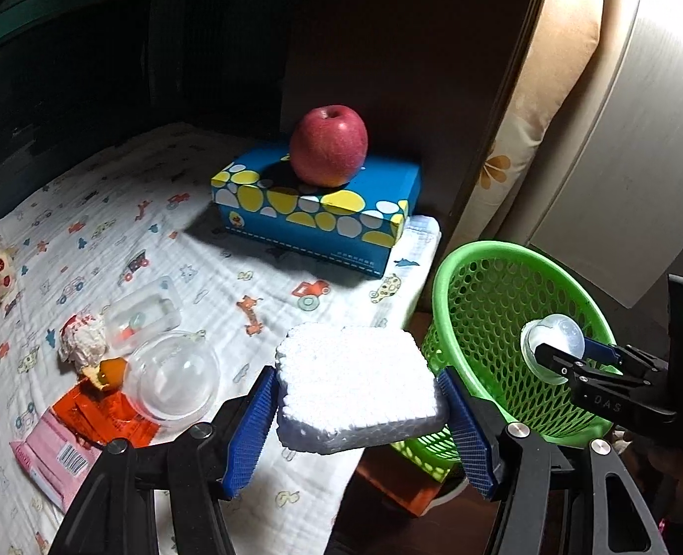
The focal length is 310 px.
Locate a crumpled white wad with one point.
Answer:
(83, 341)

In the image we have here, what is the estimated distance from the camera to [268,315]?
11.71 inches

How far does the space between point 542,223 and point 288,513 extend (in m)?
0.68

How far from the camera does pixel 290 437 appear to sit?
0.09 meters

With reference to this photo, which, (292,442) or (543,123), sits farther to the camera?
(543,123)

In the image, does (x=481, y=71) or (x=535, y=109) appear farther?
(x=535, y=109)

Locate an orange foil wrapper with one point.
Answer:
(95, 416)

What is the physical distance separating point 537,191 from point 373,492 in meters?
0.75

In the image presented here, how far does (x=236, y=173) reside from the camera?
32.6 cm

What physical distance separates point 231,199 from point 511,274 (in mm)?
369

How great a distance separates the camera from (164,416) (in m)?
0.21

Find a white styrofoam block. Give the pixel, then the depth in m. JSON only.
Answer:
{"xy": [357, 388], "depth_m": 0.104}

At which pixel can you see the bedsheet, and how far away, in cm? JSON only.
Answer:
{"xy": [159, 235], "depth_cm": 36.4}

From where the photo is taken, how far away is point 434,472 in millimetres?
365

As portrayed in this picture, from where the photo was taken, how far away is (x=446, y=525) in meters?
0.58

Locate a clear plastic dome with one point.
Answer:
(171,377)

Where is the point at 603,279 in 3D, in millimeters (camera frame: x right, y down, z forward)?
(618, -6, 526)

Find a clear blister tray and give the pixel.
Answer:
(148,310)

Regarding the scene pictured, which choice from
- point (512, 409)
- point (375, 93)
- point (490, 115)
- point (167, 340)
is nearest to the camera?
point (167, 340)

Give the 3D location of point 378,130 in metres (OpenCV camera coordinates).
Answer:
(0.047, -0.200, 0.378)

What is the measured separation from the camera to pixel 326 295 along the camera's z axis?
12.57 inches

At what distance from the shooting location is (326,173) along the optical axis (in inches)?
11.22

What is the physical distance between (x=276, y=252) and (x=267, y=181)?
0.09 meters
